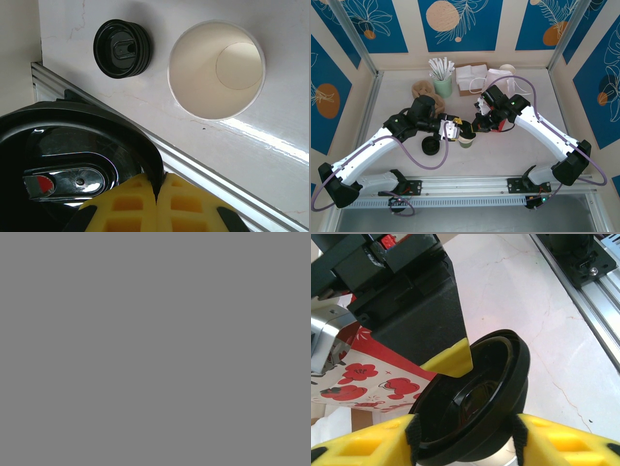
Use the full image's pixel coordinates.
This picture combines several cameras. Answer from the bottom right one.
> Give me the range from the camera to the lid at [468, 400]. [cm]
15 cm
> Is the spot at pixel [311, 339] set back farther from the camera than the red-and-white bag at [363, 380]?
Nope
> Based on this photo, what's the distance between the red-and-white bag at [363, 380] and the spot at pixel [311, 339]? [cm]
14 cm
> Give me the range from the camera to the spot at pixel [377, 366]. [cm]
24 cm
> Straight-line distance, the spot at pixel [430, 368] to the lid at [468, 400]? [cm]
4 cm
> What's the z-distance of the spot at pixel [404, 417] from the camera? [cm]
9 cm
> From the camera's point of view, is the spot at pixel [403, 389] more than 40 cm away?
Nope
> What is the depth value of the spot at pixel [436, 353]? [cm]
13 cm
